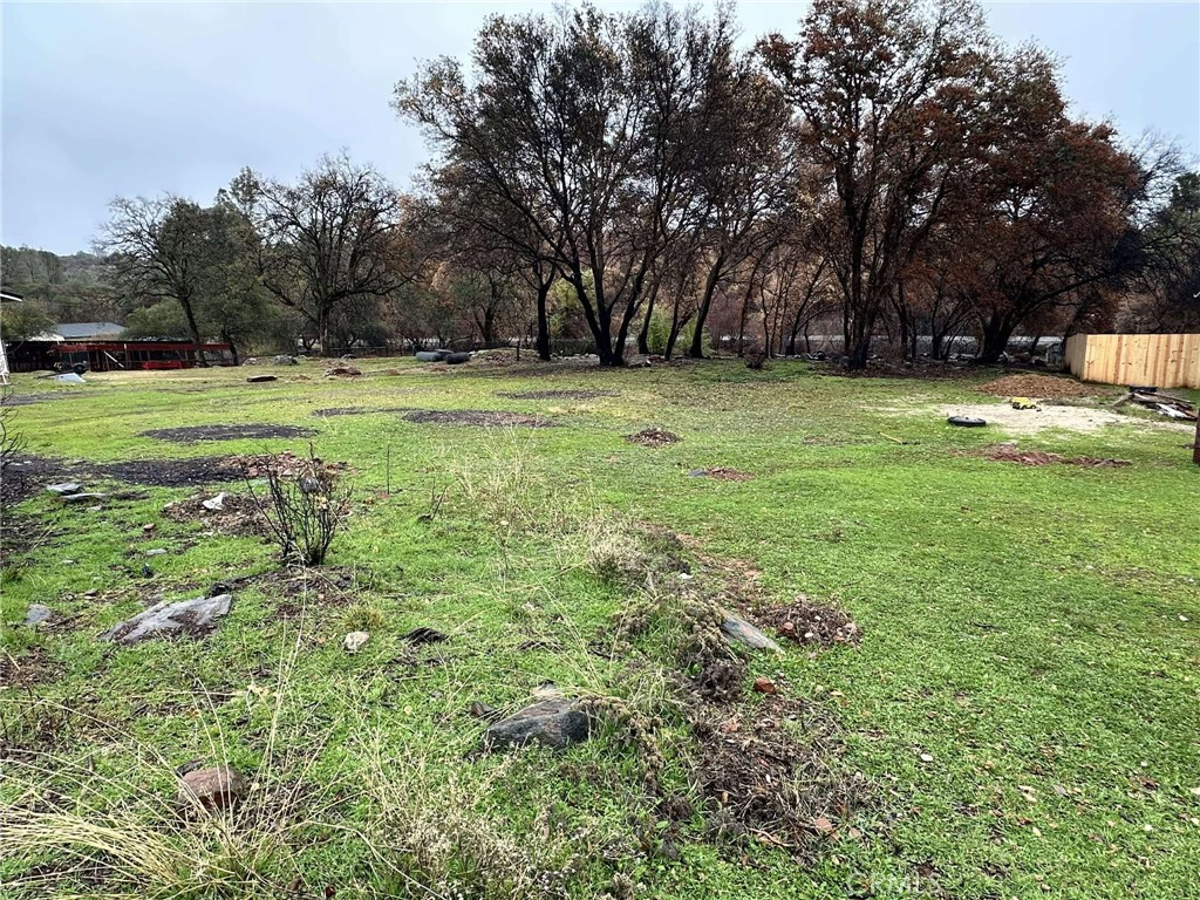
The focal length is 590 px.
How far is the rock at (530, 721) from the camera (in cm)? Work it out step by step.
Opposite edges: (486, 729), (590, 729)
Actual span ≈ 34.3 cm
Apparent span = 590 - 486 = 104 px
Distance from the camera = focal length * actual span / apparent span = 590 * 34.3 / 104 = 194.6 cm
